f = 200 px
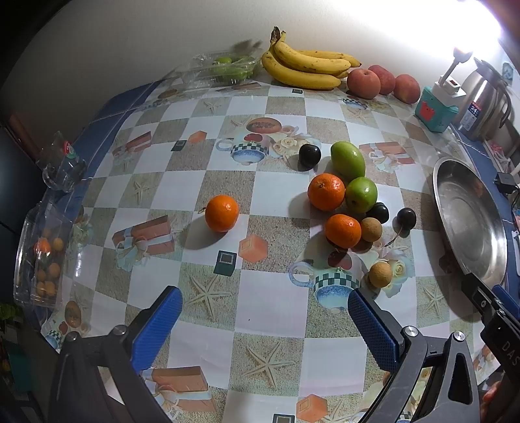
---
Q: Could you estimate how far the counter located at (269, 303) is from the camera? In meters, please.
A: About 0.182 meters
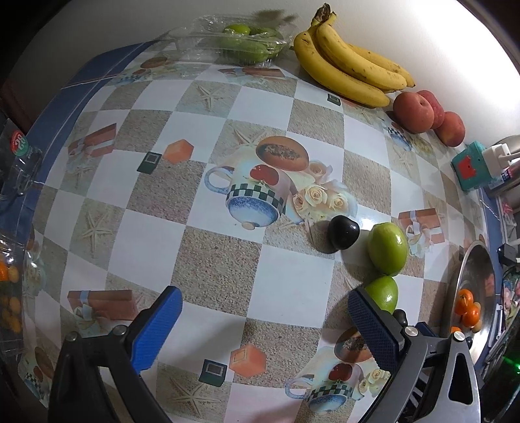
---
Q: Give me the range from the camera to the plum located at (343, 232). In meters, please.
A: About 0.158 meters
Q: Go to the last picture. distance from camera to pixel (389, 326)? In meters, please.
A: About 0.068 meters
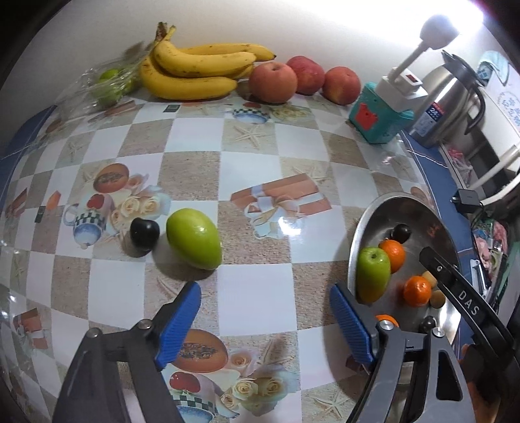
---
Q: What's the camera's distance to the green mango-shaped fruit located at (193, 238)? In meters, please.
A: About 0.140 meters
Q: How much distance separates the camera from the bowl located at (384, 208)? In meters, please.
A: About 0.196 meters
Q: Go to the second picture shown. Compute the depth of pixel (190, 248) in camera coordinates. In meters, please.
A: About 0.158 meters
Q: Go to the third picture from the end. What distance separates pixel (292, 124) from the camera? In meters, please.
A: About 0.279 meters
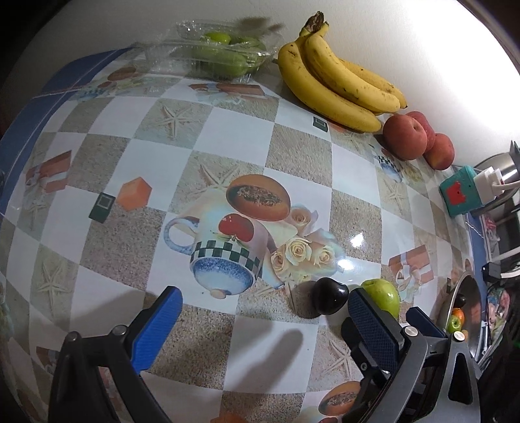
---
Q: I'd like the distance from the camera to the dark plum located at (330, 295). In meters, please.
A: About 0.132 meters
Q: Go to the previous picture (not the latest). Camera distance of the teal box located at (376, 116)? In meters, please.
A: About 0.235 meters
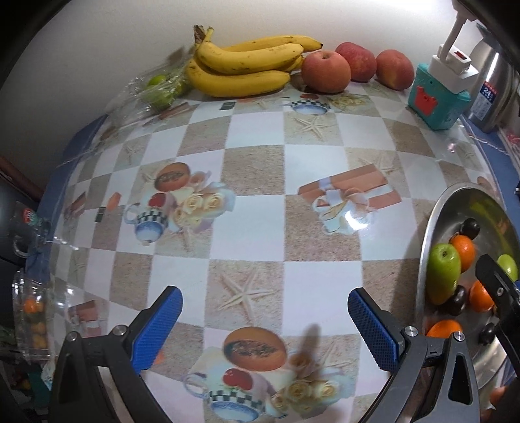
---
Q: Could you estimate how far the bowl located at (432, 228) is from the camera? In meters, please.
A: About 0.122 meters
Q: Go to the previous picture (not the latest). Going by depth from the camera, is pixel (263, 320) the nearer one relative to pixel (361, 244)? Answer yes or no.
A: Yes
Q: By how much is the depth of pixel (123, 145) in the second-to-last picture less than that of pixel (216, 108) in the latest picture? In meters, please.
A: 0.105 meters
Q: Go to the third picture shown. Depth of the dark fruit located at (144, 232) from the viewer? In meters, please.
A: About 0.146 meters
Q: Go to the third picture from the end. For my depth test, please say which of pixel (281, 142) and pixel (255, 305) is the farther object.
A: Pixel (281, 142)
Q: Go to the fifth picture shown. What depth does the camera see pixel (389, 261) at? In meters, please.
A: About 0.151 meters
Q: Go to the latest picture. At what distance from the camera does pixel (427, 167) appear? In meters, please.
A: About 0.172 meters
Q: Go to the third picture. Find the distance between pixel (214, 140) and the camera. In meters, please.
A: About 0.215 meters
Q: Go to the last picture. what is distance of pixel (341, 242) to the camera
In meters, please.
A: About 0.164 meters
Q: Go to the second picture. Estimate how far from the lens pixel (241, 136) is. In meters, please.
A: About 0.189 meters
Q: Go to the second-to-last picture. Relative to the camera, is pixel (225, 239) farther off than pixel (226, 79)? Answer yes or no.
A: No
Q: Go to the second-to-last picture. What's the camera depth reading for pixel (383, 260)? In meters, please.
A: About 0.177 meters
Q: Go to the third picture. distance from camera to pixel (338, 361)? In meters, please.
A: About 0.153 meters
